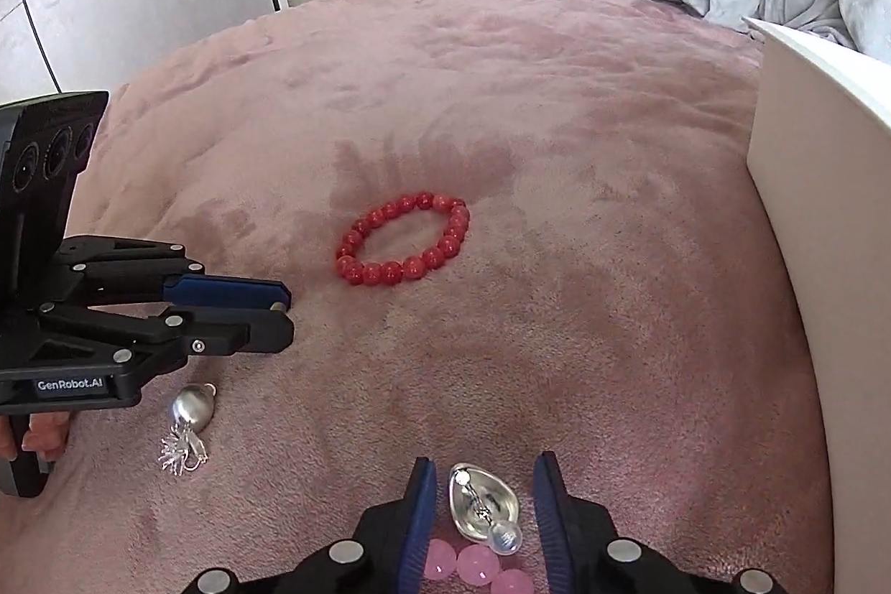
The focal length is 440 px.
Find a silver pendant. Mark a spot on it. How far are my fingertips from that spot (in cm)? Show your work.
Where the fingertips would meet: at (490, 476), depth ≈ 12.9 cm
Silver pendant: at (485, 506), depth ≈ 12.1 cm
Ahead = object depth − fingertip depth = 12.1 − 12.9 = -0.8 cm
Right of the fingertips ≈ -0.1 cm
Down from the fingertips ≈ 0.7 cm
Straight-line distance = √(ahead² + right² + down²) = √((-0.8)² + (-0.1)² + 0.7²) = 1.1 cm
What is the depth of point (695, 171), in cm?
21.7
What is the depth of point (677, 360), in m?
0.147
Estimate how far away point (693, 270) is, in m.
0.170
